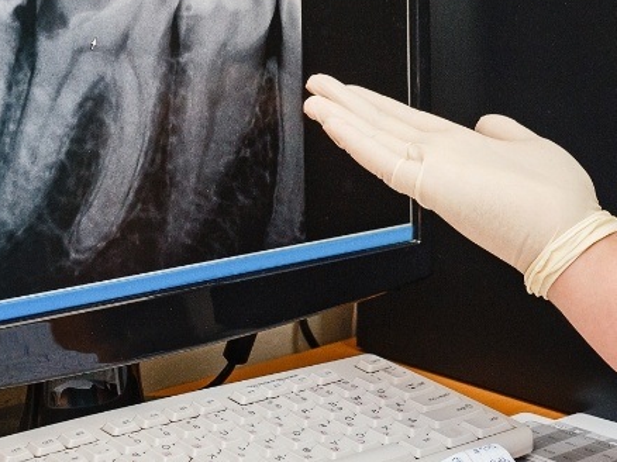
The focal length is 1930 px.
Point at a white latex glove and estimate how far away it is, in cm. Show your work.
Location: (465, 171)
Opposite edges: (307, 100), (606, 233)
Size in the image = √((606 - 307)² + (233 - 100)²) = 327 px
Physical size ≈ 17.0 cm
Depth = focal length × physical size / size in the image = 1930 × 17.0 / 327 = 100.3 cm
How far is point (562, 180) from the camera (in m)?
1.007
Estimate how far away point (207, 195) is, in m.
1.070
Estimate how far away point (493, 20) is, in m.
1.173
